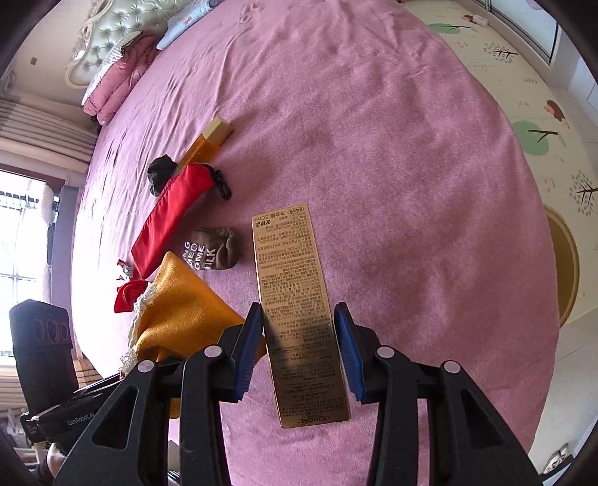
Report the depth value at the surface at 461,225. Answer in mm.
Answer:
around 154 millimetres
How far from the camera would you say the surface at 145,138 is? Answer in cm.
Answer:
around 47.7 centimetres
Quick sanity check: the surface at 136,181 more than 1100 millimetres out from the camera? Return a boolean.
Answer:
false
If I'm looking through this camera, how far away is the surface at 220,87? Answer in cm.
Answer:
around 32.4 centimetres
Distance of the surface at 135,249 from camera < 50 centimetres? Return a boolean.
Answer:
true
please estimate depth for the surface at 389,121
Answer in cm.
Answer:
around 19.1 centimetres
